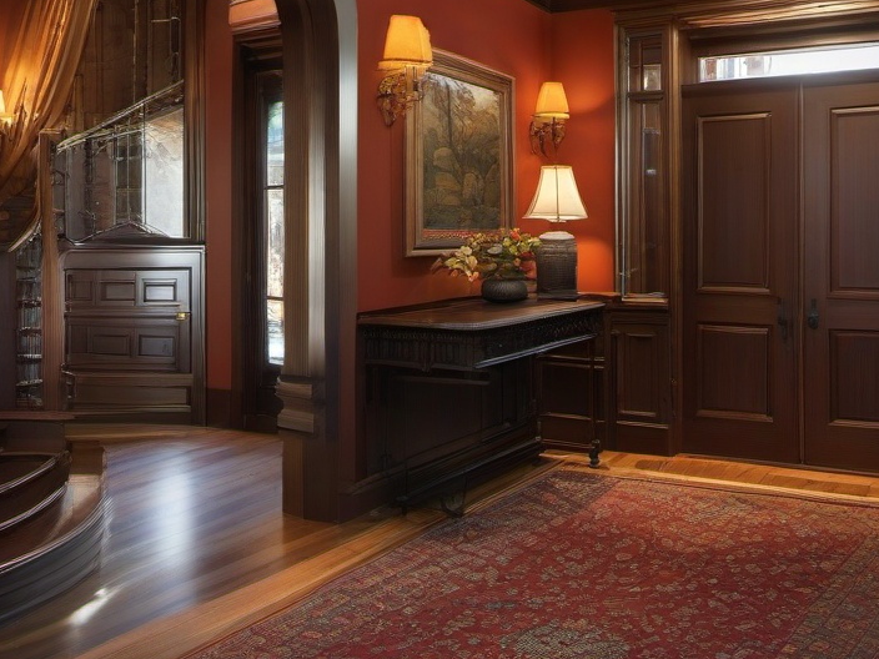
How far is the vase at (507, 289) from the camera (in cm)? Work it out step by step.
Endpoints: (480, 290), (529, 290)
Physical span ≈ 26.3 cm
Span in the image = 529 - 480 = 49 px
Focal length ≈ 970 px
Depth = focal length · physical span / span in the image = 970 · 26.3 / 49 = 520.6 cm
